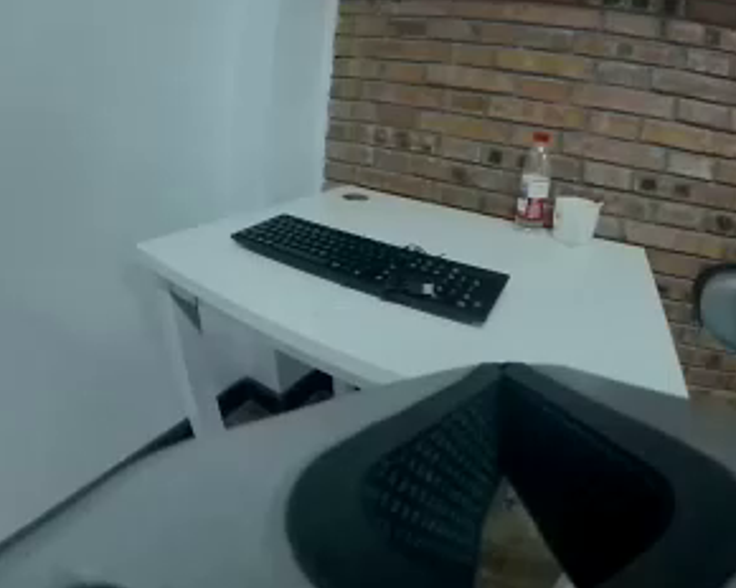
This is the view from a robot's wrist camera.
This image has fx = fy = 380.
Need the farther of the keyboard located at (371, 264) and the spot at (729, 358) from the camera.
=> The spot at (729, 358)
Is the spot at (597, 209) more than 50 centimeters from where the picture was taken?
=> Yes
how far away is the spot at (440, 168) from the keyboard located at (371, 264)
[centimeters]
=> ~45.7 centimeters
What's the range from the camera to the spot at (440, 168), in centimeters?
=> ~90.5 centimeters
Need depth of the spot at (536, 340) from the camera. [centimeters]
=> ~44.8 centimeters
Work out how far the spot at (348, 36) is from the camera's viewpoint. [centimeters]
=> ~90.4 centimeters
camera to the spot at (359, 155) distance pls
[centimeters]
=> ~102.2 centimeters
